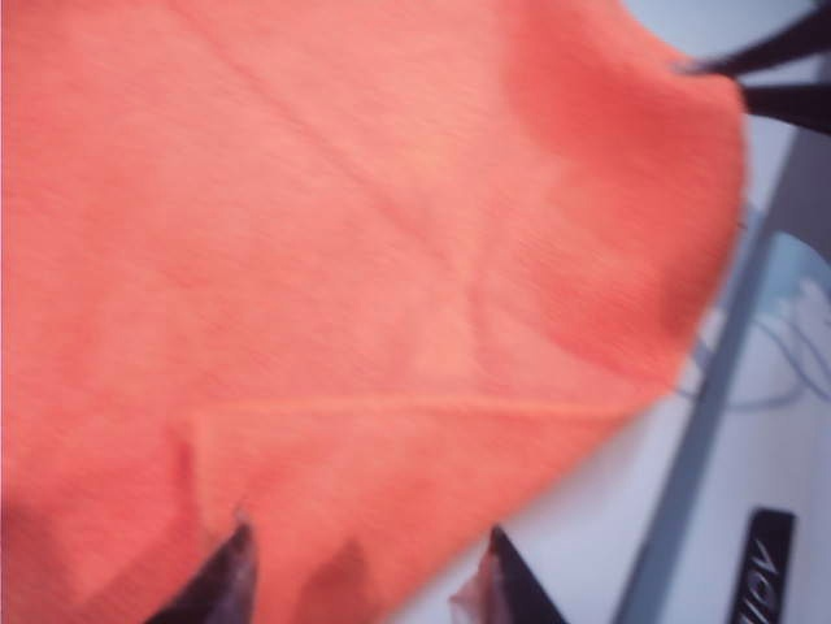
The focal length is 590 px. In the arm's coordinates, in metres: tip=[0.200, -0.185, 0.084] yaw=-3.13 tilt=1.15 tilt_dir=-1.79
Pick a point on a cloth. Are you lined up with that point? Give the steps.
Cloth: at (336, 259)
Spot straight below the gripper: (277, 591)
Error right in the image ≈ 0.004 m
Error up in the image ≈ 0.099 m
Image right, in the arm's axes = (cos(yaw), sin(yaw)) = (cos(-3.13), sin(-3.13)) = (-1.000, -0.012)
Image up, in the arm's axes = (-sin(yaw), cos(yaw)) = (0.012, -1.000)
Move = error right × image right + error up × image up = 0.004 × (-1.000, -0.012) + 0.099 × (0.012, -1.000) = (-0.003, -0.099) m
Target = tip + move = (0.200, -0.185) + (-0.003, -0.099) = (0.197, -0.284) m
Length of the move = √((-0.003)² + (-0.099)²) = 0.099 m
Lined up (within 0.02 m)? 0.099 ≥ 0.02, so no
